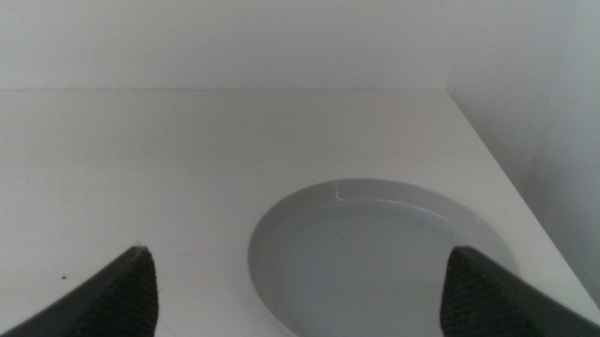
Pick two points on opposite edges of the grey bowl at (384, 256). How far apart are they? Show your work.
True size ≈ 18.7 cm
Edge pixels: (248, 261), (515, 261)
Size in pixels = 515 − 248 = 267 px
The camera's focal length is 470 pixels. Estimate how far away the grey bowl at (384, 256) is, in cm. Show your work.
Depth = focal length × true size / size in pixels = 470 × 18.7 / 267 = 32.9 cm
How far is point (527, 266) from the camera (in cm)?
34.2
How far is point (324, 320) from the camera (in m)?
0.30
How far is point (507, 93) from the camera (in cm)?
62.5
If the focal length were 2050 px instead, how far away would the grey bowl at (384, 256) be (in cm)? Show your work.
Depth = focal length × true size / size in pixels = 2050 × 18.7 / 267 = 143.6 cm
